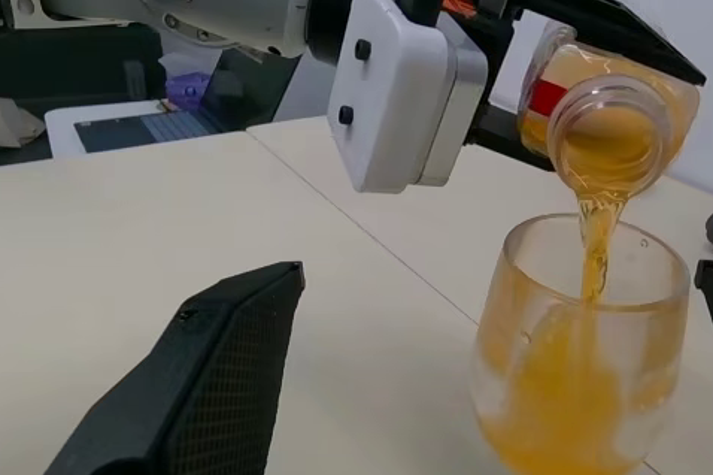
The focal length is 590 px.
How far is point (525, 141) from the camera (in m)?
0.210
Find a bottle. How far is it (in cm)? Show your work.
Position in the image: (609, 118)
Endpoints: (523, 88), (671, 158)
Span in pixels = sqrt((671 - 523)^2 + (158 - 88)^2) = 164 px
Real span: about 5.4 cm
Distance = focal length * real span / span in pixels = 590 * 5.4 / 164 = 19.4 cm
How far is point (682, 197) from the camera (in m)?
0.635
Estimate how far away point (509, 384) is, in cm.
19.7
